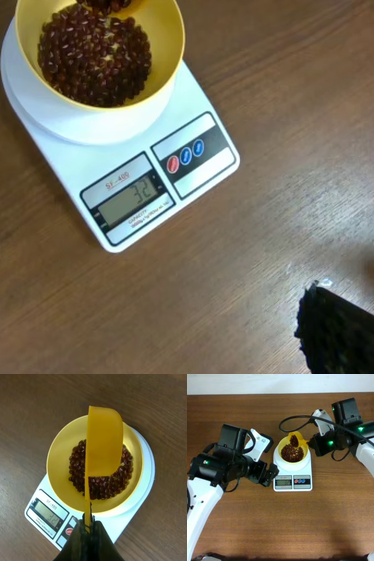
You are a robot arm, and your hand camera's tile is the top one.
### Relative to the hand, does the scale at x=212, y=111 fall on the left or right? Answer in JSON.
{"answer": "right"}

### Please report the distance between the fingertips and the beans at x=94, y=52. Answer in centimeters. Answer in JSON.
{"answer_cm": 23.2}

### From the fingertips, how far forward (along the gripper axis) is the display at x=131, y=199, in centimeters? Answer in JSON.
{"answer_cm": 19.7}

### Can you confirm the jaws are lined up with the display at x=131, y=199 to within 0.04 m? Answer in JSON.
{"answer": false}

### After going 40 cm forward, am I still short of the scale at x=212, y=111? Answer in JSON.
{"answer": false}

